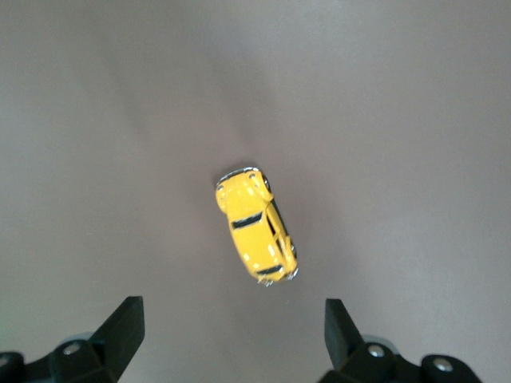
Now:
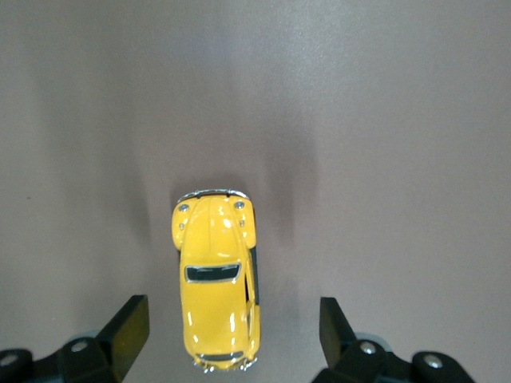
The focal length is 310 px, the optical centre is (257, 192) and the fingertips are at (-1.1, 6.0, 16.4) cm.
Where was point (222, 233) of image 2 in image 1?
[246, 196]
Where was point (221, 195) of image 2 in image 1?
[241, 173]
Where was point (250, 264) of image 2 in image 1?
[271, 211]
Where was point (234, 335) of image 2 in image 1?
[275, 257]
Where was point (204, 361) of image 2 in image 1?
[264, 277]
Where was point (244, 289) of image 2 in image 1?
[269, 225]
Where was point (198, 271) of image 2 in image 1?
[239, 223]
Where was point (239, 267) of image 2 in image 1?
[261, 213]
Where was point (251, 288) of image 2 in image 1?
[275, 224]
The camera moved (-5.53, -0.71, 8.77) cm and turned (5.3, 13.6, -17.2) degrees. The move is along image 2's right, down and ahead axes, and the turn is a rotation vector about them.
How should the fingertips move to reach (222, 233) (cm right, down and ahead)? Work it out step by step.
Same point in image 1: (246, 196)
Lens distortion: small
Without the rotation = (246, 196) rotated by (-5.3, -13.6, 17.2) degrees = (166, 210)
Disparity in x = 166 - 222 = -56 px
Pixels from centre = 166 - 257 = -91 px
Depth = (focal length * move right - pixels from centre * move ahead) / disparity = (310 * (-5.53) - (-91) * 8.77) / (-56) = (-1714.3 - (-798.07)) / (-56) = -916.23 / (-56) = 16.4 cm
Right of the camera = (x - centre x) * depth / focal length = (222 - 257) * 16.4 / 310 = -1.9 cm
Down from the camera = (y - centre y) * depth / focal length = (233 - 192) * 16.4 / 310 = 2.2 cm
Offset = (right, down, depth) - fingertips = (-1.9, 2.2, 16.4) - (-1.1, 6.0, 16.4) = (-0.8, -3.8, 0.0) cm
Is that point where the fingertips would close? no
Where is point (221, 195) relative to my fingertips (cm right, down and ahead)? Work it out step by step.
Same point in image 1: (241, 173)
Lens distortion: small
Without the rotation = (241, 173) rotated by (-5.3, -13.6, 17.2) degrees = (168, 186)
Disparity in x = 168 - 221 = -53 px
Pixels from centre = 168 - 257 = -89 px
Depth = (focal length * move right - pixels from centre * move ahead) / disparity = (310 * (-5.53) - (-89) * 8.77) / (-53) = (-1714.3 - (-780.53)) / (-53) = -933.77 / (-53) = 17.6 cm
Right of the camera = (x - centre x) * depth / focal length = (221 - 257) * 17.6 / 310 = -2.0 cm
Down from the camera = (y - centre y) * depth / focal length = (195 - 192) * 17.6 / 310 = 0.2 cm
Offset = (right, down, depth) - fingertips = (-2.0, 0.2, 17.6) - (-1.1, 6.0, 16.4) = (-0.9, -5.8, 1.2) cm
Is that point where the fingertips would close? no
